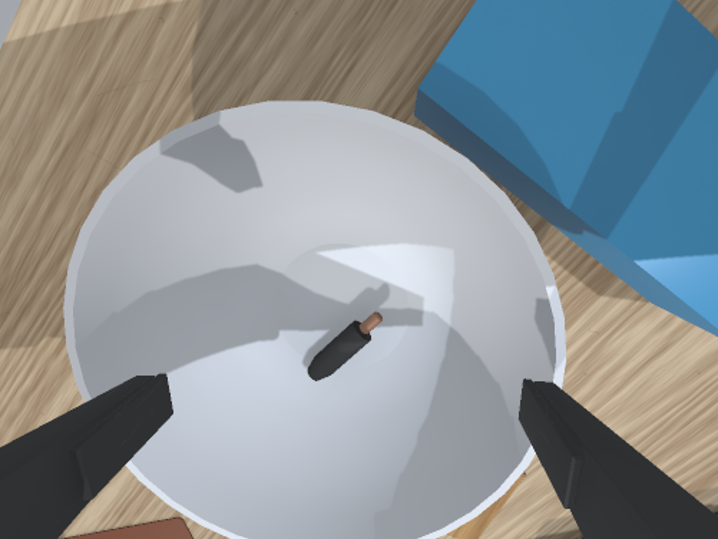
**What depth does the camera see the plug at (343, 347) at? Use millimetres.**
157

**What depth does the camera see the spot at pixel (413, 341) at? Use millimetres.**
164

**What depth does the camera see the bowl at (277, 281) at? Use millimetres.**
166

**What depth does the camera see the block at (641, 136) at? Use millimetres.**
94

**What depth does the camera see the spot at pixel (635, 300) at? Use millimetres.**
150

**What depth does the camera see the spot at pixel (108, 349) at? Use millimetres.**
132

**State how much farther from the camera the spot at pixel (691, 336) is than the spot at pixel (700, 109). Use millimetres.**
60

